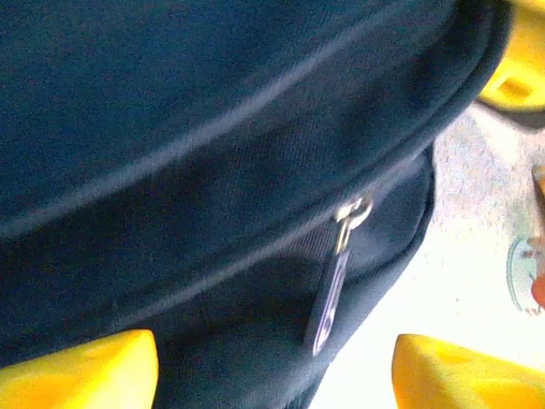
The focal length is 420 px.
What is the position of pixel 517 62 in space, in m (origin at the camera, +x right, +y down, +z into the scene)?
(0.073, -0.042, 0.123)

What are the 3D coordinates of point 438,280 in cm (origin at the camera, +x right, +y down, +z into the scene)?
(11.9, 5.5, 30.0)

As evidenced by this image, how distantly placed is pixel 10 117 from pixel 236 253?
0.219 ft

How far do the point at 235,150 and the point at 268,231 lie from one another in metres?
0.024

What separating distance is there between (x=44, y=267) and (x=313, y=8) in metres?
0.092

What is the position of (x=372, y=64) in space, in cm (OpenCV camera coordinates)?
(2.5, -3.5, 10.5)

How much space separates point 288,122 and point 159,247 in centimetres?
4.6

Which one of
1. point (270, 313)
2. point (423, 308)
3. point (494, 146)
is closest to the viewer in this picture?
point (270, 313)

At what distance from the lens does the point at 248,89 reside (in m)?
0.097

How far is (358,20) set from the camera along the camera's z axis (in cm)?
9.7

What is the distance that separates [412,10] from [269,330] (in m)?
0.092

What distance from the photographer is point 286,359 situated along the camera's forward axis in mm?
116

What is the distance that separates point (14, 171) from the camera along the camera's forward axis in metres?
0.099

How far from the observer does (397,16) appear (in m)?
0.100

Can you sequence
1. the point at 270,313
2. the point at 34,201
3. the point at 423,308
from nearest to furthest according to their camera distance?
the point at 34,201 → the point at 270,313 → the point at 423,308

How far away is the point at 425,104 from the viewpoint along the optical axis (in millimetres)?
104

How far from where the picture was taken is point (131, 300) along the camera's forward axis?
10.0 cm

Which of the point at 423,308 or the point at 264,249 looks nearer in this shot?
the point at 264,249

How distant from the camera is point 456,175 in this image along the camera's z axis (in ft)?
1.103

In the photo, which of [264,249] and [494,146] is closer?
[264,249]

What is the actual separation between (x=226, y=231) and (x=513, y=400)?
67mm

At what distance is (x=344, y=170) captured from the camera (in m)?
0.106

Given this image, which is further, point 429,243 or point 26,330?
point 429,243
